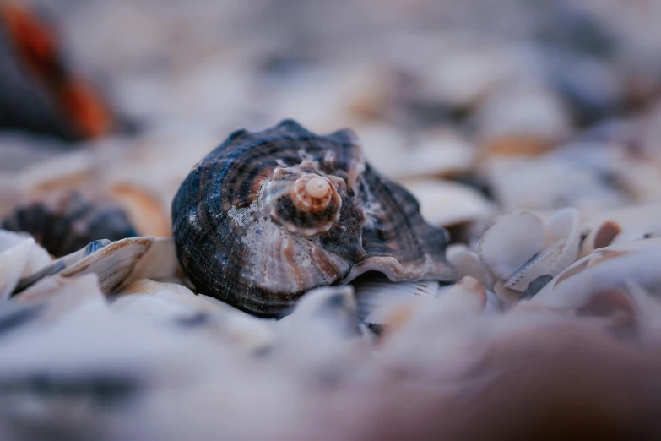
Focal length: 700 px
- From this vantage point, how far off is the spiral tip of shell @ column 311, row 193?
- around 6.2 inches
- What gripper opening do I need for the spiral tip of shell @ column 311, row 193?
- around 0.4 inches
